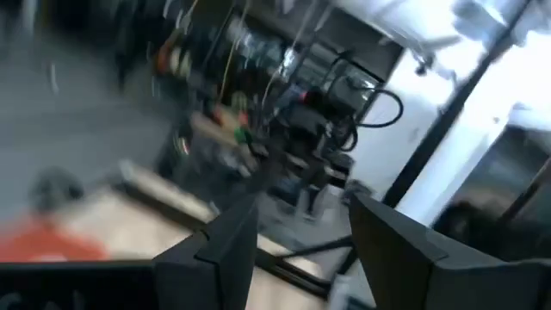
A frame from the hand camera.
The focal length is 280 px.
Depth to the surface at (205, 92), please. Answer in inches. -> 162.6 inches
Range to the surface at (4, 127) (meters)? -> 2.115 meters
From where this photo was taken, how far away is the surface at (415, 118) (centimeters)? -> 464.7 centimeters
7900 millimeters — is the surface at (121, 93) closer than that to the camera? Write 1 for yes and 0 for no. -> 1
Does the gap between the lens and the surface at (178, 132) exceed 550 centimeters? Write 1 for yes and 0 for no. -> 0
